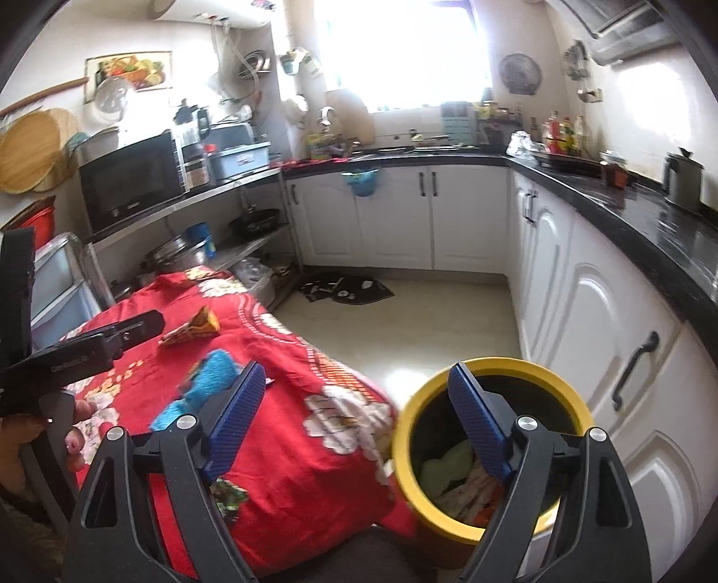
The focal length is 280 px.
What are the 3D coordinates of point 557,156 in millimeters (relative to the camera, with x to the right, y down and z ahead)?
(632, -437, 615)

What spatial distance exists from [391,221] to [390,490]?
136.1 centimetres

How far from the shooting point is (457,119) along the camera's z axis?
1.432m

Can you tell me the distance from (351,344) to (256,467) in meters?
1.027

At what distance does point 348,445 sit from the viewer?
249 mm

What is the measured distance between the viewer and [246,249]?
131.9 cm

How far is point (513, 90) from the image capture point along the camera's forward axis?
1.180 meters

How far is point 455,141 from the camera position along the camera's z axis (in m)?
1.483

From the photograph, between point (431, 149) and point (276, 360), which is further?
point (431, 149)

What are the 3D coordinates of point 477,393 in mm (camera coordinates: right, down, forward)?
(45, 36, 91)

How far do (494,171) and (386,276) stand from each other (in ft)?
2.883

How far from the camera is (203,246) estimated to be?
1.070 meters

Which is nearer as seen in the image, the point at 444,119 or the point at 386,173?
the point at 386,173

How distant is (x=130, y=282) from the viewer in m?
0.947

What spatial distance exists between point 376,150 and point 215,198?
1.122m

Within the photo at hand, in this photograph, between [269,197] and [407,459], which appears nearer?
[407,459]

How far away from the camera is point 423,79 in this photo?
1417 millimetres

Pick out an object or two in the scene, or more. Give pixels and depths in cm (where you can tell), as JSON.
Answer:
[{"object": "dark mat", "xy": [346, 287], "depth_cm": 164.7}, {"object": "yellow-rimmed bin", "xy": [527, 367], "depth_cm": 34.0}, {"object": "black counter", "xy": [651, 224]}]
